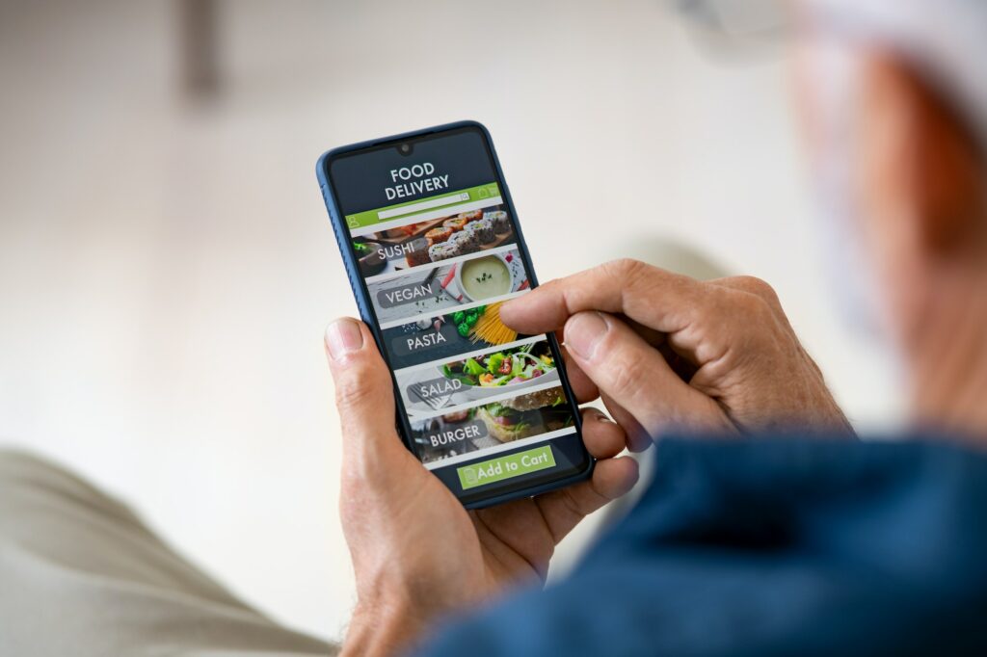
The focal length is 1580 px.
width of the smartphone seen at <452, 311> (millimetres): 67
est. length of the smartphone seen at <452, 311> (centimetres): 15.3
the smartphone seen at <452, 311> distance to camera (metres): 0.636
